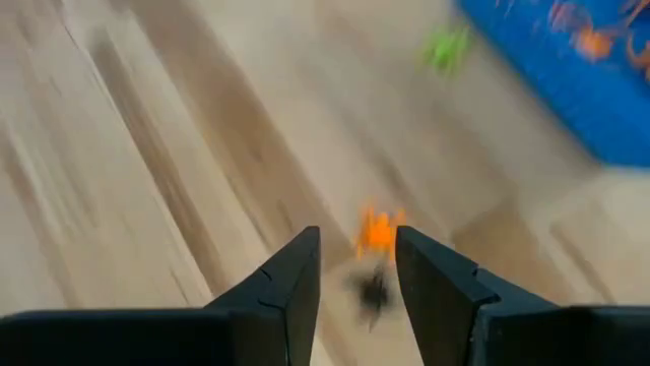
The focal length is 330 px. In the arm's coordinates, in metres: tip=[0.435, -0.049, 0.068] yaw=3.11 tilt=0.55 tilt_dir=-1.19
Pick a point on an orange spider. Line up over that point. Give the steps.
Orange spider: at (378, 229)
Going straight down, the gripper lands at: (382, 236)
Gap right in the picture ≈ -0.002 m
Gap up in the picture ≈ 0.005 m
Picture right, in the arm's axes = (cos(yaw), sin(yaw)) = (cos(3.11), sin(3.11)) = (-1.000, 0.032)
Picture up, in the arm's axes = (-sin(yaw), cos(yaw)) = (-0.032, -1.000)
Move = gap right × picture right + gap up × picture up = -0.002 × (-1.000, 0.032) + 0.005 × (-0.032, -1.000) = (0.002, -0.005) m
Goal = tip + move = (0.435, -0.049) + (0.002, -0.005) = (0.437, -0.054) m
Length of the move = √(0.002² + (-0.005)²) = 0.005 m
Lined up before moving (within 0.02 m)? 0.005 < 0.02, so yes
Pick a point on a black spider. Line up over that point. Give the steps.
Black spider: at (371, 291)
Going straight down, the gripper lands at: (382, 236)
Gap right in the picture ≈ -0.007 m
Gap up in the picture ≈ -0.029 m
Picture right, in the arm's axes = (cos(yaw), sin(yaw)) = (cos(3.11), sin(3.11)) = (-1.000, 0.032)
Picture up, in the arm's axes = (-sin(yaw), cos(yaw)) = (-0.032, -1.000)
Move = gap right × picture right + gap up × picture up = -0.007 × (-1.000, 0.032) + (-0.029) × (-0.032, -1.000) = (0.008, 0.029) m
Goal = tip + move = (0.435, -0.049) + (0.008, 0.029) = (0.443, -0.020) m
Length of the move = √(0.008² + 0.029²) = 0.030 m
Lined up before moving (within 0.02 m)? 0.030 ≥ 0.02, so no
